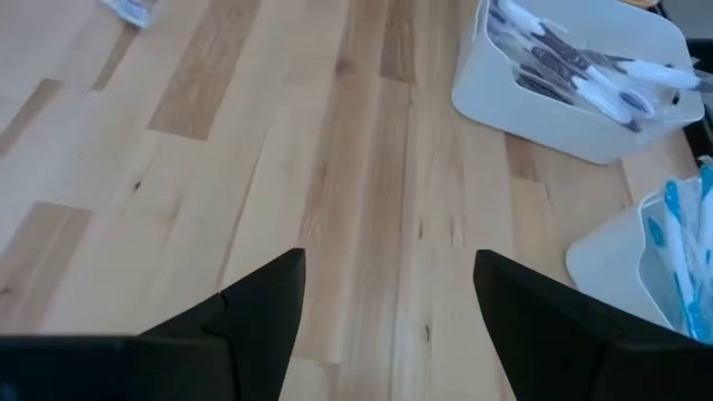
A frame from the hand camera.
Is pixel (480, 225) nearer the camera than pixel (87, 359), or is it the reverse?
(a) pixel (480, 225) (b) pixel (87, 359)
b

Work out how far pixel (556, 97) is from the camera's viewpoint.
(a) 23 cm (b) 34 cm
b

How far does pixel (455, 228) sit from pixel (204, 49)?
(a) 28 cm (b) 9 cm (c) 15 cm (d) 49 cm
a

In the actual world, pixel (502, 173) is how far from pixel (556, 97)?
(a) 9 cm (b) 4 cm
a

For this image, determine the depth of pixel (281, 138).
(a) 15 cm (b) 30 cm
b

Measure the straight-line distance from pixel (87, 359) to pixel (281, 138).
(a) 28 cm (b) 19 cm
a

